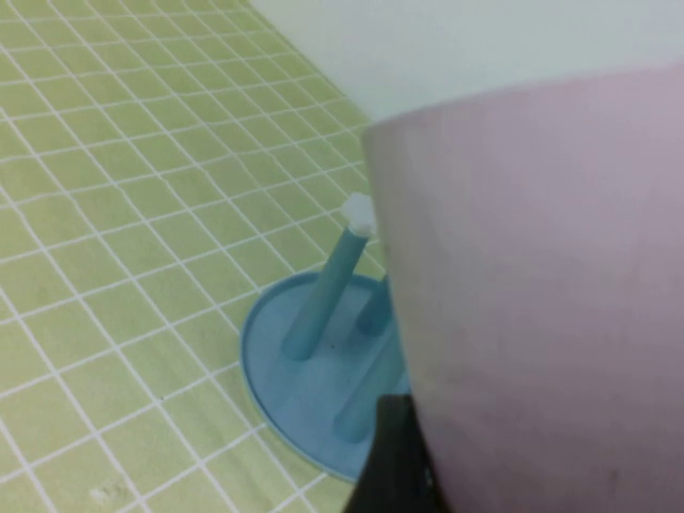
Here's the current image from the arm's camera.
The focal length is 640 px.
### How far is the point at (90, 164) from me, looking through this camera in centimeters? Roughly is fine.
54 cm

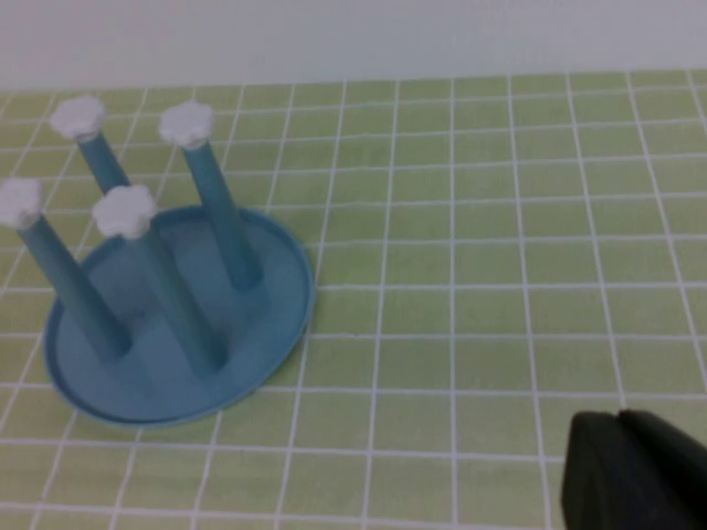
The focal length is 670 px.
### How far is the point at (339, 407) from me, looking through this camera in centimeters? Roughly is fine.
41 cm

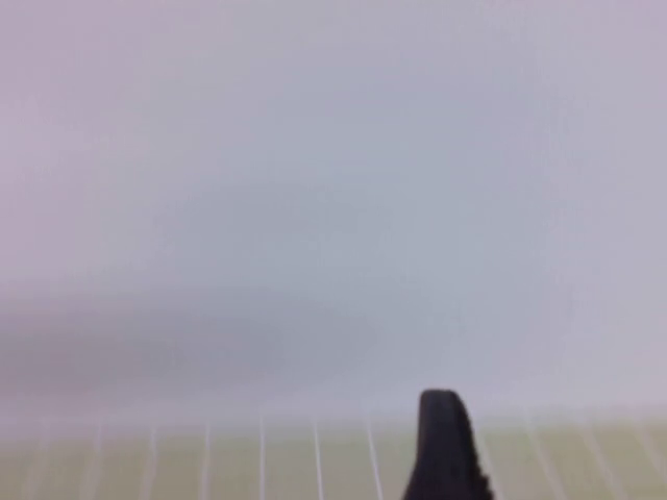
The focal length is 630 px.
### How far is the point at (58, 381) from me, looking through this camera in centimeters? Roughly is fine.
56 cm

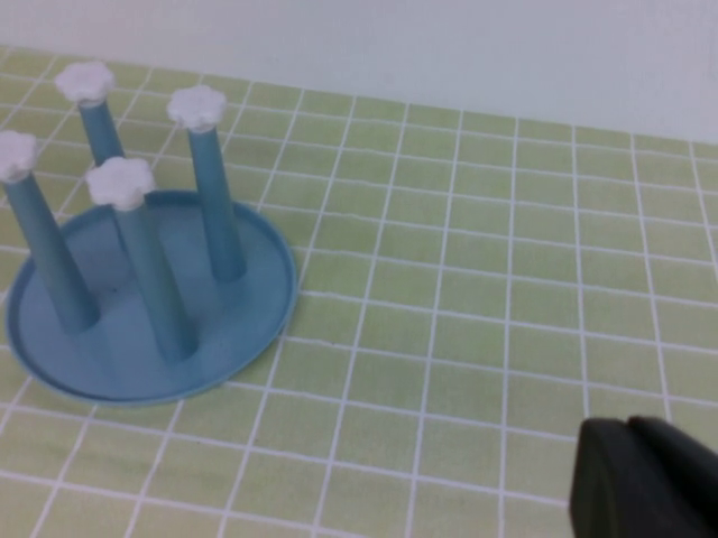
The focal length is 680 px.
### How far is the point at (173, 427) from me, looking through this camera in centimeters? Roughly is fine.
40 cm

